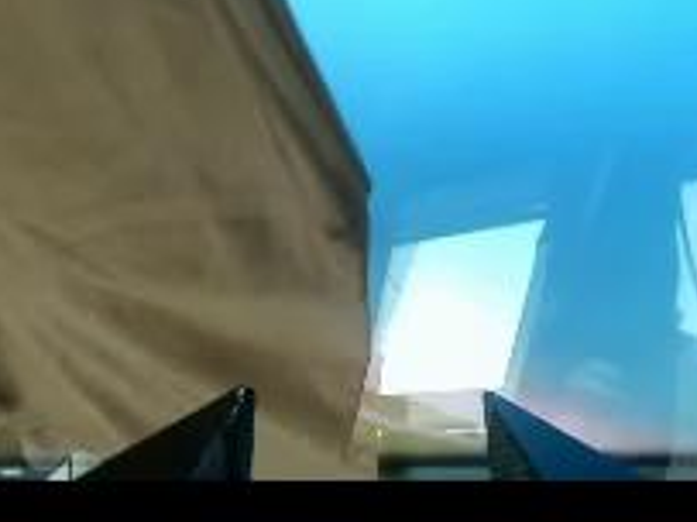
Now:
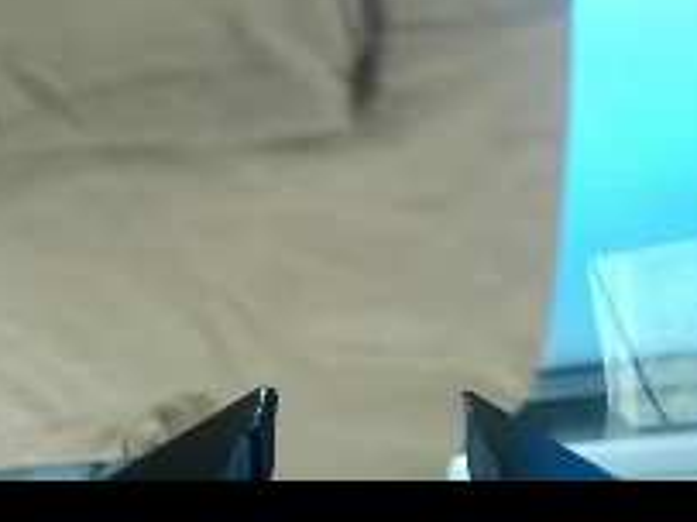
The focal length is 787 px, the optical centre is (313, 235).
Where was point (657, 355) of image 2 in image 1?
[656, 452]
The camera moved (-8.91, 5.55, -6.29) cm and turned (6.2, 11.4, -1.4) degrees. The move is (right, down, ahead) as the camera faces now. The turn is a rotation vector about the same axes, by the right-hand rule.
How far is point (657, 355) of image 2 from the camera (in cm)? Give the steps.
Same point in image 1: (656, 452)
Lens distortion: small
With the camera's turn undone = (656, 452) rotated by (-6.2, -11.4, 1.4) degrees = (485, 536)
Disparity in y = 536 - 355 = 181 px
Pixels from centre = 536 - 235 = 301 px
Depth = (focal length * move down - pixels from centre * move ahead) / disparity = (787 * 5.55 - 301 * (-6.29)) / 181 = (4367.85 - (-1893.29)) / 181 = 6261.14 / 181 = 34.6 cm
